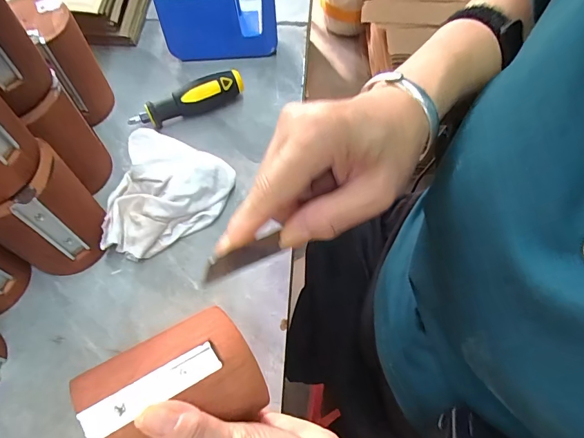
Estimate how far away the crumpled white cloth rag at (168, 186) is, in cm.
36.6
